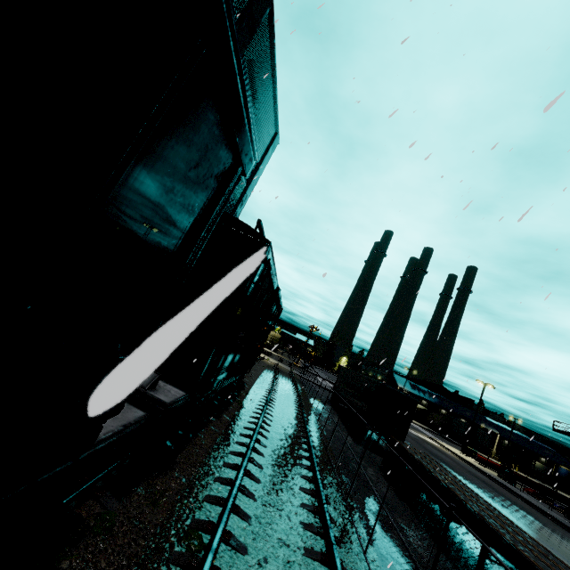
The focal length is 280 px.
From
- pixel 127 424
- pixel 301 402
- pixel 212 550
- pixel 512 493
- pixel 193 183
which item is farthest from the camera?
pixel 512 493

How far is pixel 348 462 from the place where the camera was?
12.2m

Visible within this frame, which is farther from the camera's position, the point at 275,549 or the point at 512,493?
the point at 512,493

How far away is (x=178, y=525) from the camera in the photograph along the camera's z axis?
4.48 meters

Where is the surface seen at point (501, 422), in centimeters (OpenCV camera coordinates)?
(5950, 3775, 7819)

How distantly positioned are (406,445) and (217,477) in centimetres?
1188

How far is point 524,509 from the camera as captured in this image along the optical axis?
69.0 feet

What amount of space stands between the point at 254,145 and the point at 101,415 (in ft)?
9.73

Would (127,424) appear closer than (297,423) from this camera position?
Yes

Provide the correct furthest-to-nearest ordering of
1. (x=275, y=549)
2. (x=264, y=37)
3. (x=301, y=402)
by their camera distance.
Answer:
(x=301, y=402) > (x=264, y=37) > (x=275, y=549)

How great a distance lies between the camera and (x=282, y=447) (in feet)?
31.7

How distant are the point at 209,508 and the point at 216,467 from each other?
1580 mm

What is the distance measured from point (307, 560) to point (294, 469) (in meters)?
3.42

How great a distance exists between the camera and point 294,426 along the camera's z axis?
12.9 m

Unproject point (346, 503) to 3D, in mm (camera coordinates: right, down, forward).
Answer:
(1680, 6021, 7848)

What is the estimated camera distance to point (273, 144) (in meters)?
18.5

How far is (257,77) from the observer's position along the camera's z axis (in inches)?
522

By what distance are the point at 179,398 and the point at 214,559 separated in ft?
7.50

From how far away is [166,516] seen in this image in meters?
4.57

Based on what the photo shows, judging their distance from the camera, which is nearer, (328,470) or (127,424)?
(127,424)

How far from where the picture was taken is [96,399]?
0.96 ft

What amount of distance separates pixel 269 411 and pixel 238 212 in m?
11.6

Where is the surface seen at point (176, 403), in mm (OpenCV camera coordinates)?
(-1890, 2061, 4977)
